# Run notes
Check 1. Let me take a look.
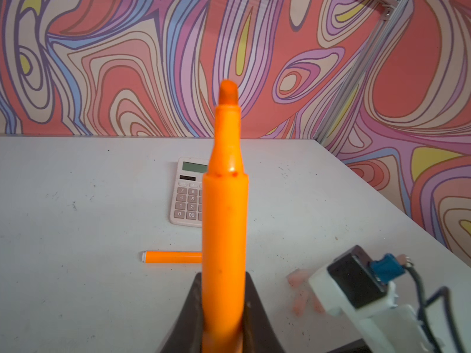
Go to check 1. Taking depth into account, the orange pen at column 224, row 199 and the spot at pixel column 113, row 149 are 0.478 m apart.
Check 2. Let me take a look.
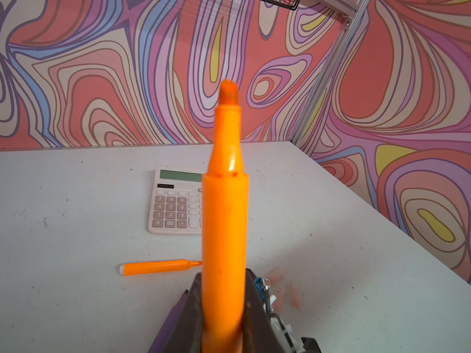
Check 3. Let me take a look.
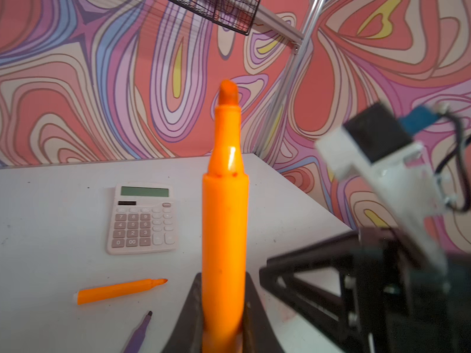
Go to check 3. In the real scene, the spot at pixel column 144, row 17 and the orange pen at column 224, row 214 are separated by 0.559 m, point to point.
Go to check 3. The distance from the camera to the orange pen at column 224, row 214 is 0.064 m.
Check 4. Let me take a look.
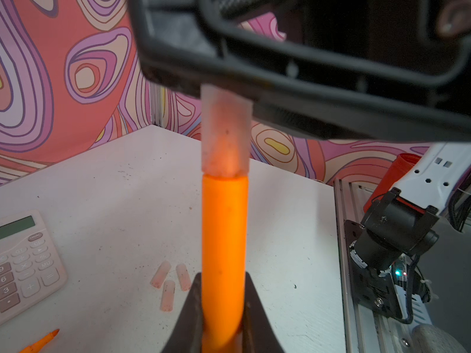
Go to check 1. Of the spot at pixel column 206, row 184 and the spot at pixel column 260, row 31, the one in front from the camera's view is the spot at pixel column 206, row 184.
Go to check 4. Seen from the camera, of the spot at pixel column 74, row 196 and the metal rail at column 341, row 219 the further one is the metal rail at column 341, row 219.
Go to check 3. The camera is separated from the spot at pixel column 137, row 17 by 0.431 m.
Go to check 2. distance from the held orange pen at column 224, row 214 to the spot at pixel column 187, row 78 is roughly 0.558 m
